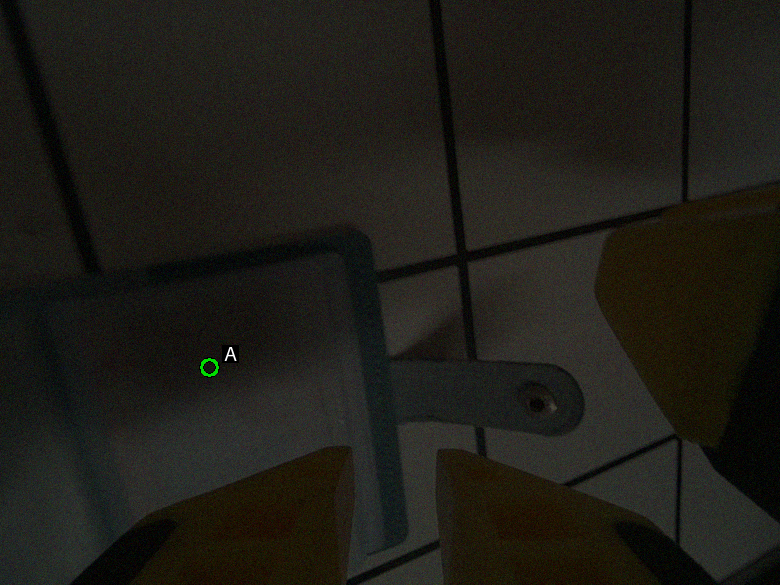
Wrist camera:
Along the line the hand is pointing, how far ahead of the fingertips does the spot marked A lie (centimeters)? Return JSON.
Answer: {"estimate_cm": 3.0}
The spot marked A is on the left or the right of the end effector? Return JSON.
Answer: {"estimate": "left"}
